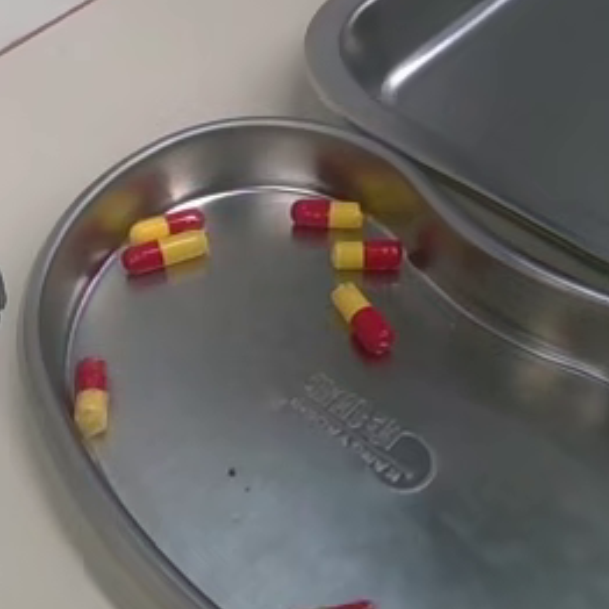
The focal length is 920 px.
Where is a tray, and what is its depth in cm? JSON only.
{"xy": [473, 482], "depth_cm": 19.4}
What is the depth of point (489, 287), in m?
0.219
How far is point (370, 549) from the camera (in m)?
0.185
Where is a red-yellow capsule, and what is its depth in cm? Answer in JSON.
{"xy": [147, 256], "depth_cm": 24.0}
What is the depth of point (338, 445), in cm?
20.4
